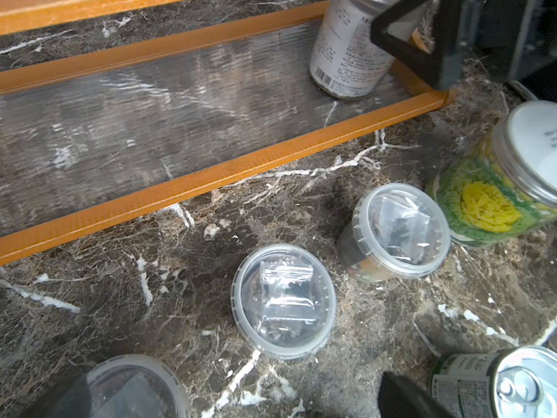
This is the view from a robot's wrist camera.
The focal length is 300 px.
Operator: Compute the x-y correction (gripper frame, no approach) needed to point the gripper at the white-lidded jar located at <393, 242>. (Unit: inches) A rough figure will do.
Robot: Move 5 inches to the right and 1 inch down.
